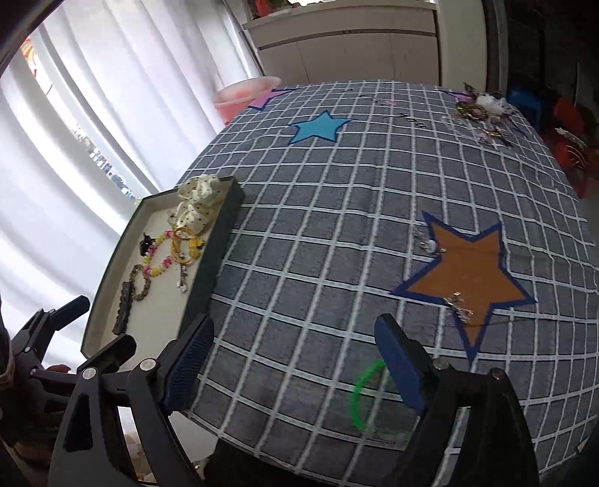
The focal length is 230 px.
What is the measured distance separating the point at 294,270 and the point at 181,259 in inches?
6.07

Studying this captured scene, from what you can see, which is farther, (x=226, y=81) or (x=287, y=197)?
(x=226, y=81)

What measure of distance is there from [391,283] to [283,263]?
0.110 meters

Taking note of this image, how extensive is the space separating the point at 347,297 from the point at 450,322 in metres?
0.099

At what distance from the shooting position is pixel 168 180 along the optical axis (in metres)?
0.844

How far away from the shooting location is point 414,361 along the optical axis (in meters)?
0.072

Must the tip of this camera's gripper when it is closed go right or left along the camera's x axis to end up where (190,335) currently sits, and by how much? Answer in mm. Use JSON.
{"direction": "left", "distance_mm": 47}

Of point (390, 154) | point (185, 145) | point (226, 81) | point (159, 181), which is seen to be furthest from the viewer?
point (226, 81)

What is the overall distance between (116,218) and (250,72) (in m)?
1.256

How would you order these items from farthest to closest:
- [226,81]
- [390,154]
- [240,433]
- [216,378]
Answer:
[226,81] → [390,154] → [216,378] → [240,433]

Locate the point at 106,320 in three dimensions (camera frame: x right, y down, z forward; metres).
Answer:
(-0.298, 0.103, 0.268)

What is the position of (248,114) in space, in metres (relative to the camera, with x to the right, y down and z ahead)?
(-0.113, -0.359, 0.497)

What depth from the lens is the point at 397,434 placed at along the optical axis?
0.414 ft

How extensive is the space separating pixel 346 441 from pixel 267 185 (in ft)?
1.028

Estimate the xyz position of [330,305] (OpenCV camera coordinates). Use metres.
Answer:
(0.033, 0.044, 0.201)

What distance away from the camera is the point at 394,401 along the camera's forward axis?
143 mm

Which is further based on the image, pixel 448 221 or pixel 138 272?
pixel 138 272

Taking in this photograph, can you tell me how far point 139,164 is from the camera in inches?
24.87

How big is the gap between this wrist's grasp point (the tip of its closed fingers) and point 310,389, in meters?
0.083

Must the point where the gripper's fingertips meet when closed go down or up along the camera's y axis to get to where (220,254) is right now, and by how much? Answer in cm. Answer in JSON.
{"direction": "up", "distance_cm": 3.8}

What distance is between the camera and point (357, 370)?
0.165m

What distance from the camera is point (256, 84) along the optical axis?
1061mm

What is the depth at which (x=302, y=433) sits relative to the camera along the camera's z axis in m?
0.148

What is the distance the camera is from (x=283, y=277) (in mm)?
229

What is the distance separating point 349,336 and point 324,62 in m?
1.576

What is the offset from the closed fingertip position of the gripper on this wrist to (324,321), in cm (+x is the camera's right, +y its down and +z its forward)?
(2.6, 2.1, 6.5)

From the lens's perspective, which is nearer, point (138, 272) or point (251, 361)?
point (251, 361)
